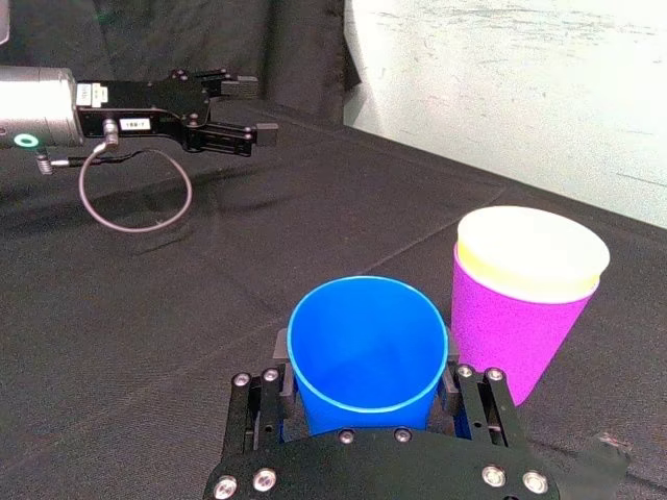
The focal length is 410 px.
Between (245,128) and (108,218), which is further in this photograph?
(108,218)

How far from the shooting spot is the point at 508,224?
0.192 m

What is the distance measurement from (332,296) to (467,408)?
2.72 inches

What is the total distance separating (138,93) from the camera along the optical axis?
1.055 ft

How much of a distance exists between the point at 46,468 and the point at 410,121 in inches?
34.47

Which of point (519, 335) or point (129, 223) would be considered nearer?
point (519, 335)

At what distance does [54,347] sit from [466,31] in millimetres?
786

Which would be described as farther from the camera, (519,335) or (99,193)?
(99,193)

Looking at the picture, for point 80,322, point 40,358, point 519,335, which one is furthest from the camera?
point 80,322

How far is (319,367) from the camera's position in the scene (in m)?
0.186

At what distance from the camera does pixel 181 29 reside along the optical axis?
0.699 meters

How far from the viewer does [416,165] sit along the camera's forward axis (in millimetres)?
520

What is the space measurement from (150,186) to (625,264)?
46.7cm

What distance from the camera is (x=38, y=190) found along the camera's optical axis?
44.7cm

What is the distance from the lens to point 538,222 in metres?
0.195

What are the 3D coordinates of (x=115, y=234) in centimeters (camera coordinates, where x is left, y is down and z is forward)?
(20.0, -1.9, 36.7)

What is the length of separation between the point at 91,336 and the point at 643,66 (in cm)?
72.2

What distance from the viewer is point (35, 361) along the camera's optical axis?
24.2 cm

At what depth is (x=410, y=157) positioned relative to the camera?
1.778ft

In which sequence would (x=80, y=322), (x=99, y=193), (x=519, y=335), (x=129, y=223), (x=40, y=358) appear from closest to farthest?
1. (x=519, y=335)
2. (x=40, y=358)
3. (x=80, y=322)
4. (x=129, y=223)
5. (x=99, y=193)

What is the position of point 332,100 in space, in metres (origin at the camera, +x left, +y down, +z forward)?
(0.011, -0.352, 0.924)

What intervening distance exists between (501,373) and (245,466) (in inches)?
3.88

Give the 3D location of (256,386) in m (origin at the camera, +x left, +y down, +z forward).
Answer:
(0.031, 0.050, 0.156)
